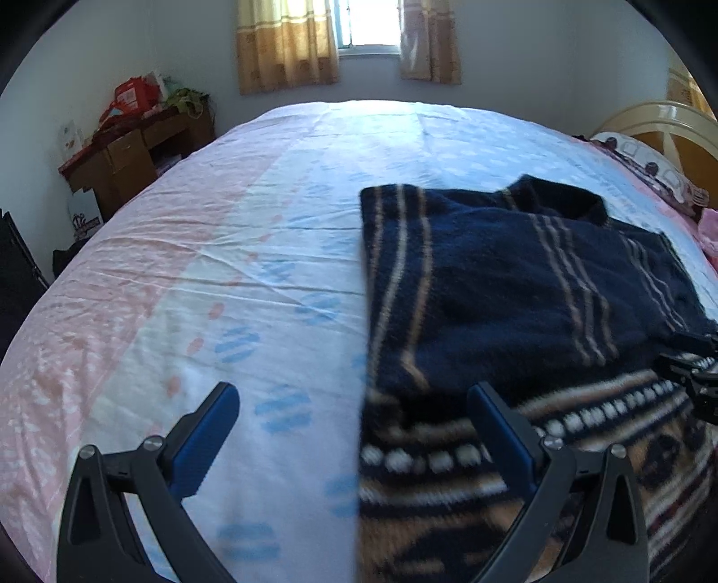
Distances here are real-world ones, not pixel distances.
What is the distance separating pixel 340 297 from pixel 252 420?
0.319ft

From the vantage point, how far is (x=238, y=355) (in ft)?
0.502

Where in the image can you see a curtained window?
[368, 27]

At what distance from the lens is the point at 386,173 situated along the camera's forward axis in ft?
1.048

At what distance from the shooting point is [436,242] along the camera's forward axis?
0.588ft

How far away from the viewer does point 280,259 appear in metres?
0.214

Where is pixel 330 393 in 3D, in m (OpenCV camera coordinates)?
(-0.010, 0.045, 0.136)

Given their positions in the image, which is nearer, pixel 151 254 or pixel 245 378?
pixel 245 378

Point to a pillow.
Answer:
(646, 165)

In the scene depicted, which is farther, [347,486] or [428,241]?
[428,241]

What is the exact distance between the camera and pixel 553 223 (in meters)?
0.194

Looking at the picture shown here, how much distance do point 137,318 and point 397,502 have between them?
0.220 m

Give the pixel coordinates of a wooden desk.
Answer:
(134, 148)

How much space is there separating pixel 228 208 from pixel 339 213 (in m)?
0.132

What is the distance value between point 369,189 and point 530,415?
0.214m

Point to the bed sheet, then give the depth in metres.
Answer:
(202, 268), 0.211 metres

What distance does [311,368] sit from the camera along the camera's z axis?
0.480ft

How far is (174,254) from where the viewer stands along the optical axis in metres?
0.227

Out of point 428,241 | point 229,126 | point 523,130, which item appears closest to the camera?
point 428,241

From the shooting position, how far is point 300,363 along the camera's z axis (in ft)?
0.489

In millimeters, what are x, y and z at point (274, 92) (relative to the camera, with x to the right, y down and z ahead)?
(-555, -1557, 1496)

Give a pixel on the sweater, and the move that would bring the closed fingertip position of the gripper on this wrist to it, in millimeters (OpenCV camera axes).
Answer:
(493, 278), offset (88, -51, 21)
